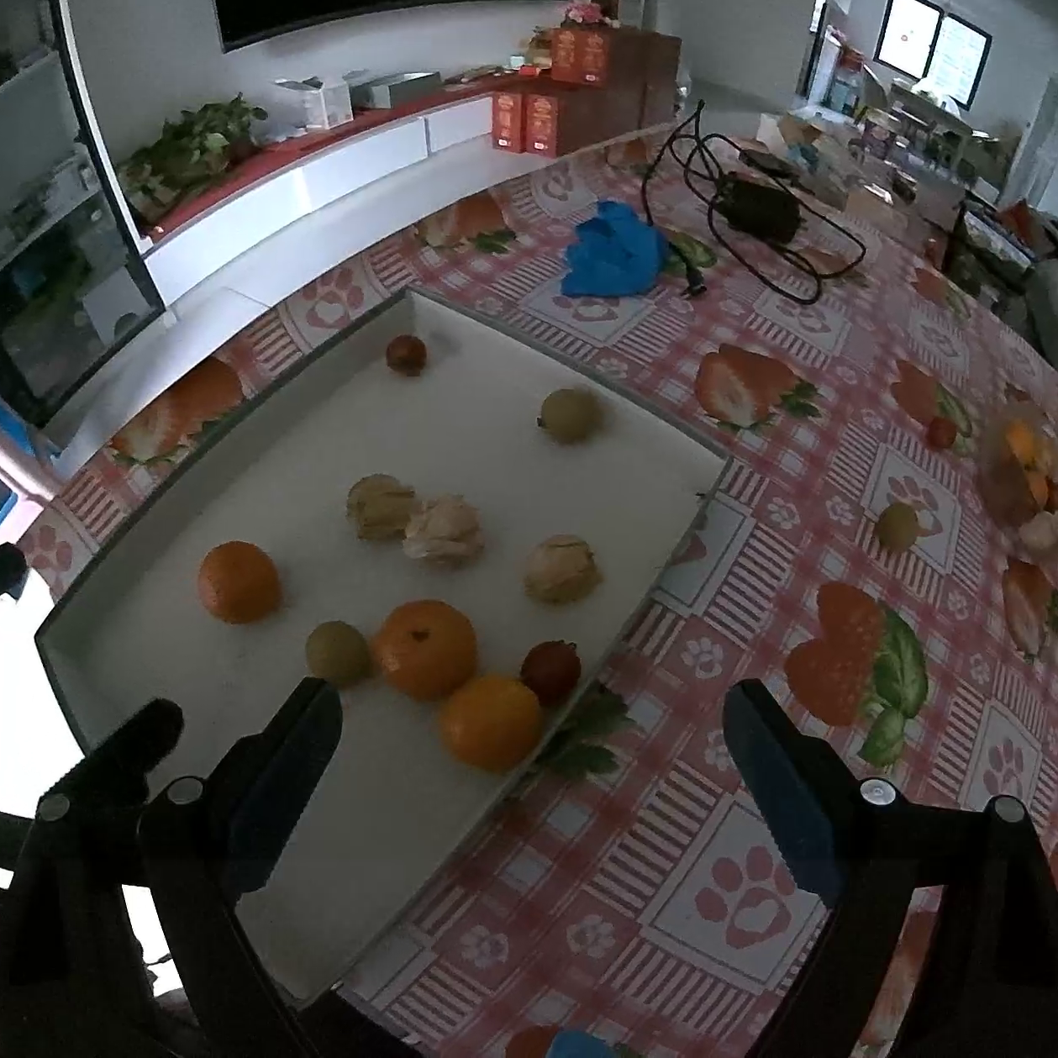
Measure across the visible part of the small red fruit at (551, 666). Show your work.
Real span ~ 2.2 cm
Opposite edges: (534, 647), (572, 690)
Span in the image = sqrt((572 - 534)**2 + (690 - 647)**2) = 57 px
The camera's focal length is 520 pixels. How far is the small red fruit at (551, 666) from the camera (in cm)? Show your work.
Depth = focal length * real span / span in the image = 520 * 2.2 / 57 = 20.1 cm
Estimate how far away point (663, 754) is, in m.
0.190
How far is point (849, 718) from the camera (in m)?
0.197
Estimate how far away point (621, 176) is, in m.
0.428
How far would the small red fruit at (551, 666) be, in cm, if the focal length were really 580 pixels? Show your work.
Depth = focal length * real span / span in the image = 580 * 2.2 / 57 = 22.4 cm
